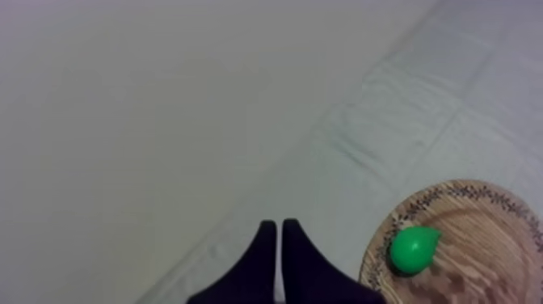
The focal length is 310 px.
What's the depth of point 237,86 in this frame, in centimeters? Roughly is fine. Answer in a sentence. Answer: Looking through the camera, point 237,86 is about 54 centimeters away.
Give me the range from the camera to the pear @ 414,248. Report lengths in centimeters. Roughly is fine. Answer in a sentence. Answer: In camera coordinates, the pear @ 414,248 has a depth of 42 centimeters.
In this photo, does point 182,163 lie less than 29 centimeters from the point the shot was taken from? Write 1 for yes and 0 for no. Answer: 0
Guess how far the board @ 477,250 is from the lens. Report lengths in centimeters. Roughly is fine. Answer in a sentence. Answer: The board @ 477,250 appears at a camera distance of 40 centimeters.
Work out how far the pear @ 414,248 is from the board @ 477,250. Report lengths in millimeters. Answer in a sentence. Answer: The actual distance between the pear @ 414,248 and the board @ 477,250 is close to 114 millimeters.
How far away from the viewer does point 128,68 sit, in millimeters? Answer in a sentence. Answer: The estimated depth of point 128,68 from the camera is 435 millimeters.
